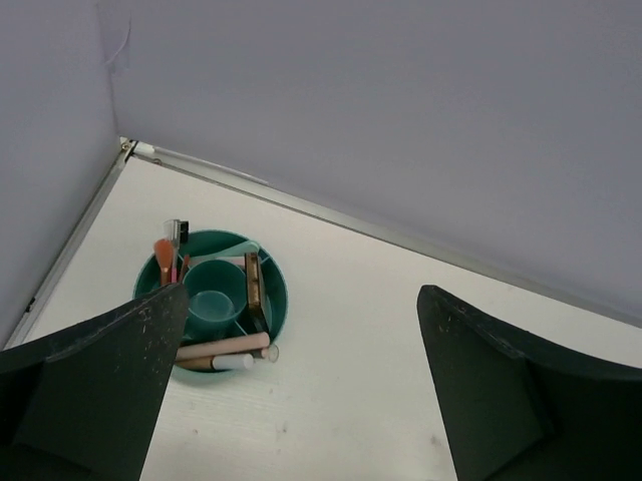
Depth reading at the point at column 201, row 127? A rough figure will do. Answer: 51 centimetres
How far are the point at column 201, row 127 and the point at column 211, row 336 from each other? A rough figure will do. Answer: 29 centimetres
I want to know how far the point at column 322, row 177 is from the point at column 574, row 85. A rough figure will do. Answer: 31 centimetres
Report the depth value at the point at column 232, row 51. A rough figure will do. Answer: 40 centimetres
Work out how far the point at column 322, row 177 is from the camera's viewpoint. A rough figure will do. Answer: 56 centimetres
